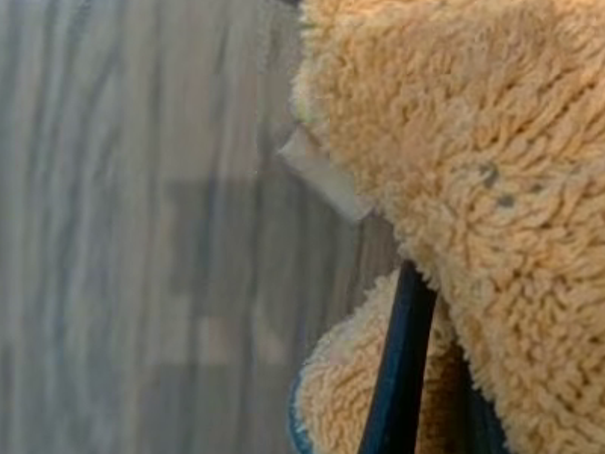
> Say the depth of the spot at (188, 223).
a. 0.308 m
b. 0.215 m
b. 0.215 m
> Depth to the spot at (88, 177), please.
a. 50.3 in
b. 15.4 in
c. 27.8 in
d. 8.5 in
d. 8.5 in
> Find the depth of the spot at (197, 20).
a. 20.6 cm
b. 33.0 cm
a. 20.6 cm
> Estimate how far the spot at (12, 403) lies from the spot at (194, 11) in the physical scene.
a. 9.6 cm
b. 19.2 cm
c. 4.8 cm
a. 9.6 cm
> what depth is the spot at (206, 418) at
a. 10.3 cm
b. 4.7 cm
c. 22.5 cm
c. 22.5 cm
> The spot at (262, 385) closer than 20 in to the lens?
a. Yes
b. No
a. Yes
